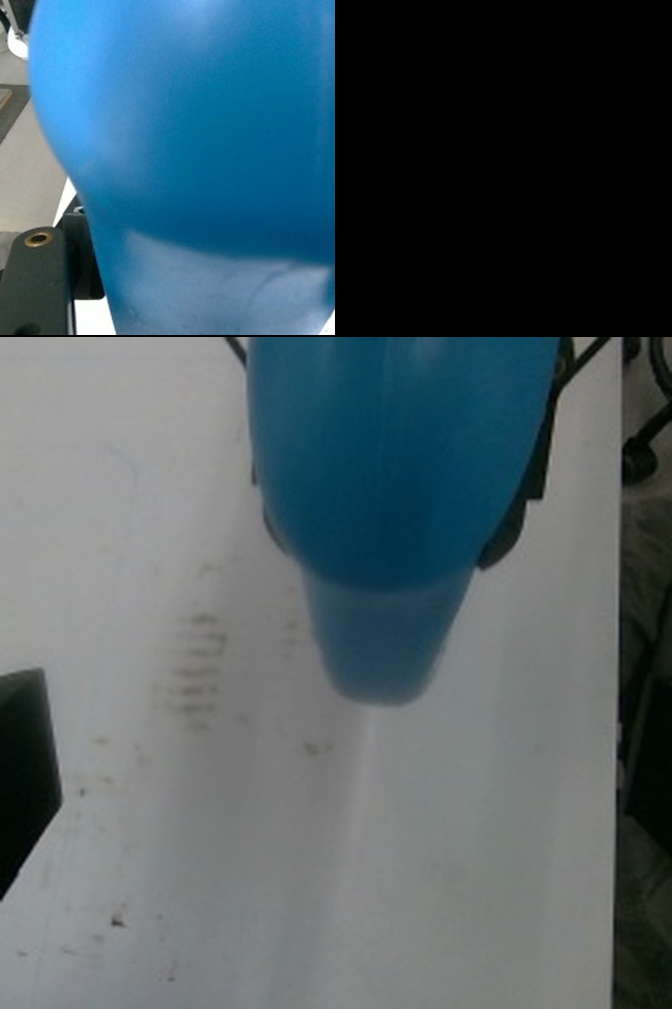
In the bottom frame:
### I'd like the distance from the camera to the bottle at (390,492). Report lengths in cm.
10.1 centimeters.

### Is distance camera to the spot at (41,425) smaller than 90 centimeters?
Yes.

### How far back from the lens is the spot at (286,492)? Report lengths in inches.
4.2 inches.

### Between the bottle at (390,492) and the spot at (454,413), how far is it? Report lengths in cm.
1.5 centimeters.

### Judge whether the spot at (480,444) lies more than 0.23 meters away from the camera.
No.

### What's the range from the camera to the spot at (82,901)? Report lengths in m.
0.328 meters.

